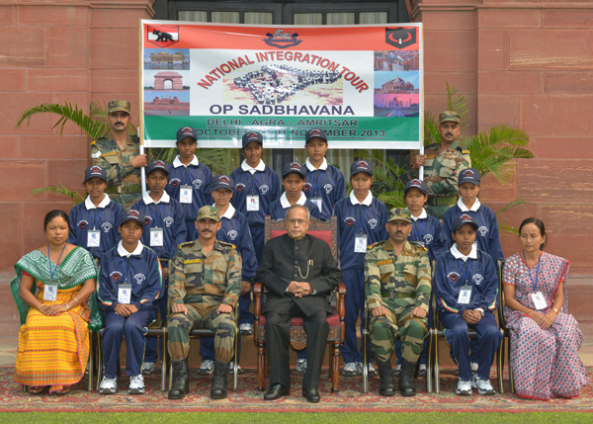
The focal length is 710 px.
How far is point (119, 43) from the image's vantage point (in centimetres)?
867

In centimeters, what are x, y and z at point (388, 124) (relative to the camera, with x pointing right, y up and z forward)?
(102, 97, 789)

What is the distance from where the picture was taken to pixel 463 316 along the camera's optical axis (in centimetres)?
605

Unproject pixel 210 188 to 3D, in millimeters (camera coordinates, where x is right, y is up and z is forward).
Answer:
(-886, 243, 7312)

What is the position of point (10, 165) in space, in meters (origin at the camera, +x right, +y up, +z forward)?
(-3.42, 0.56, 8.54)

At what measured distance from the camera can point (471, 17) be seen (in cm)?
865

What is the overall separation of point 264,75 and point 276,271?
2.70 meters

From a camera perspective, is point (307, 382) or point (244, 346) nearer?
point (307, 382)

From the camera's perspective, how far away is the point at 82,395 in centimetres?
582

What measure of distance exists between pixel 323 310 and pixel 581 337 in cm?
224

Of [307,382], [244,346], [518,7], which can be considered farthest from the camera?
[518,7]

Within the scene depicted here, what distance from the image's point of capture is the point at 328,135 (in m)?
7.93

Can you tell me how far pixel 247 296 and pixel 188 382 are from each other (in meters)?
1.13

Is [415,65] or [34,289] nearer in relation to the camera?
[34,289]

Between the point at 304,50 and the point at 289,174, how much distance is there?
1909 millimetres

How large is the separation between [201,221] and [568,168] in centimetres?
469

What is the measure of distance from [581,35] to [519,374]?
463 centimetres

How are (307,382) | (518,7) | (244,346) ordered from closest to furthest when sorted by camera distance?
(307,382) → (244,346) → (518,7)

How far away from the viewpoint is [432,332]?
6012 millimetres

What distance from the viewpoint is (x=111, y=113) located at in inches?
295

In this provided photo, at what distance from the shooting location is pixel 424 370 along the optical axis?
655cm

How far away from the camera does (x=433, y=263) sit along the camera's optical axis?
6.41m

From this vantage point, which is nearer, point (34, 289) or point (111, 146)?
point (34, 289)
